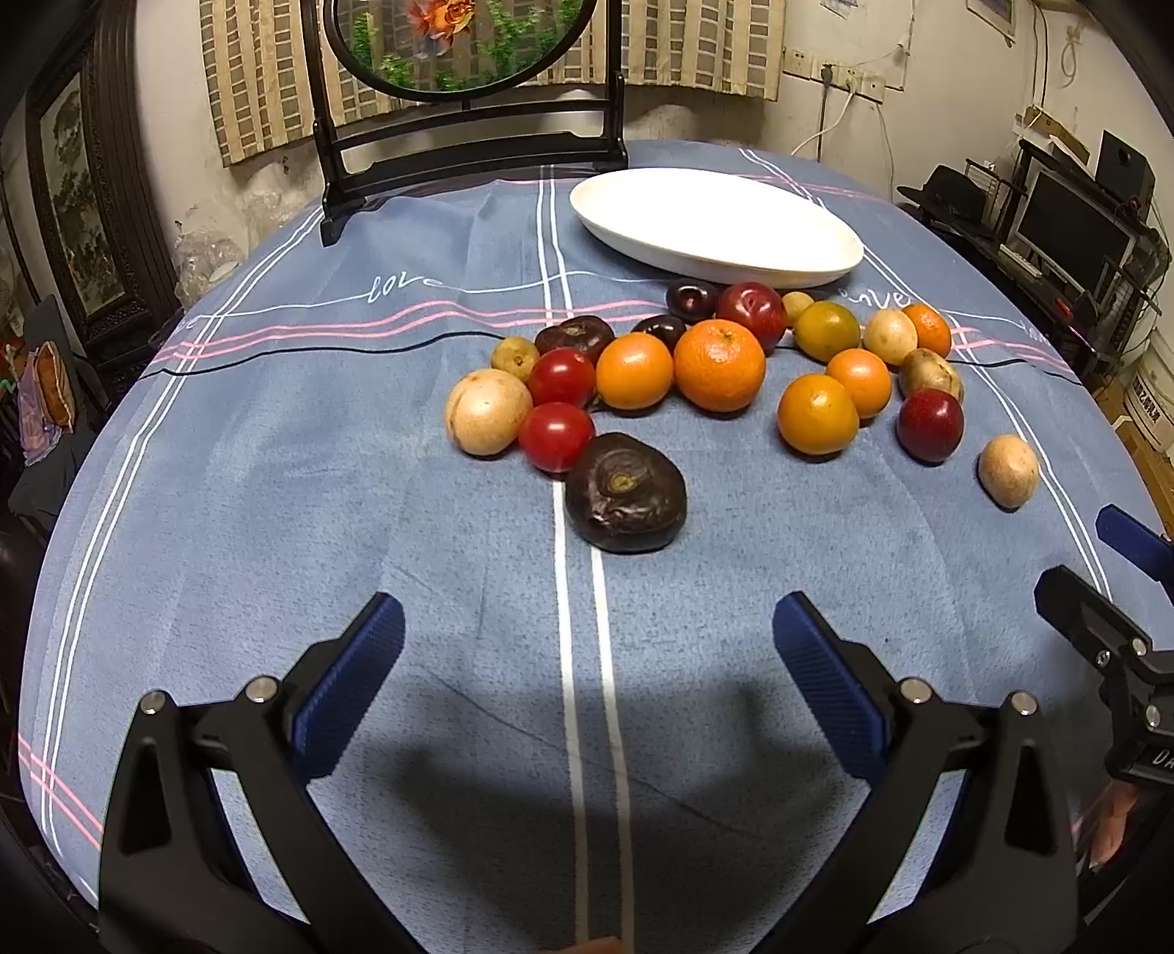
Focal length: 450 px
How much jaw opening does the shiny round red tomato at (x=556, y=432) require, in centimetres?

2.6 cm

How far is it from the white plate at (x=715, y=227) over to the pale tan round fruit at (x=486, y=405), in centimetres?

30.6 cm

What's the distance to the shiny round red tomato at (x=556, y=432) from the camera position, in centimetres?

17.8 cm

